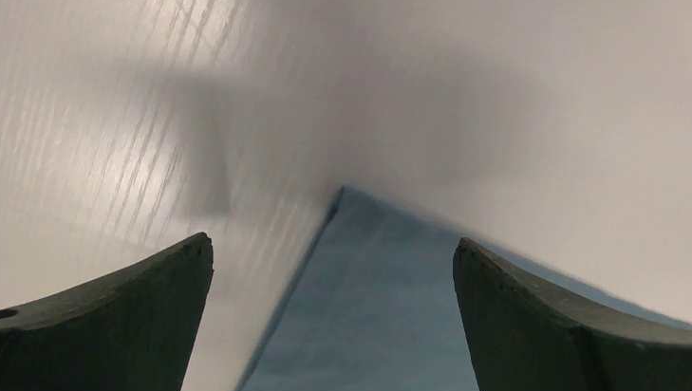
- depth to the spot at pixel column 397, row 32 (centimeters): 15.0
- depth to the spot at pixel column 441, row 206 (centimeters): 18.4
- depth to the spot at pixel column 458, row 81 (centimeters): 16.1
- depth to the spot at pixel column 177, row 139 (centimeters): 15.4
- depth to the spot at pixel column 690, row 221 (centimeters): 21.2
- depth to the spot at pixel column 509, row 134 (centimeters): 17.4
